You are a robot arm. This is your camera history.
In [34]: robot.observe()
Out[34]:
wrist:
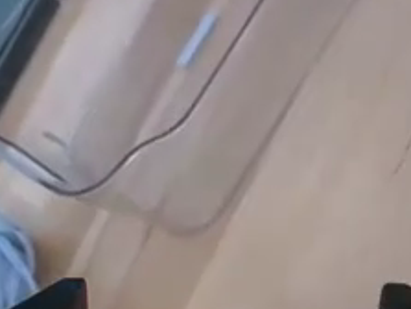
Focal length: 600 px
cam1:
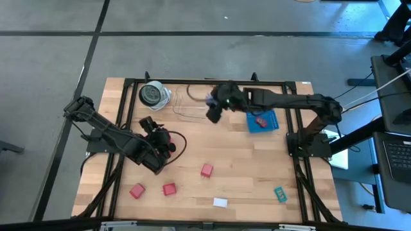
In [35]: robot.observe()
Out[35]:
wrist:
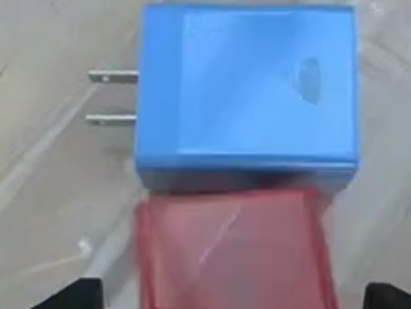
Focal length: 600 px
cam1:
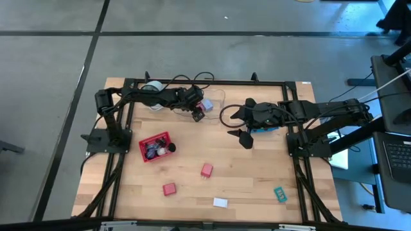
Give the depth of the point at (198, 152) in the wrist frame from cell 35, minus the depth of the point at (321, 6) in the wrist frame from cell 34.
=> -23.3 centimetres
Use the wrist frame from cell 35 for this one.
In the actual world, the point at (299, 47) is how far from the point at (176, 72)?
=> approximately 3.2 centimetres
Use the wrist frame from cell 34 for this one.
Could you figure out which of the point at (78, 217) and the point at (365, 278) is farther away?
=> the point at (78, 217)
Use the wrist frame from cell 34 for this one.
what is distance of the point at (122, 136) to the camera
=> approximately 41.4 centimetres
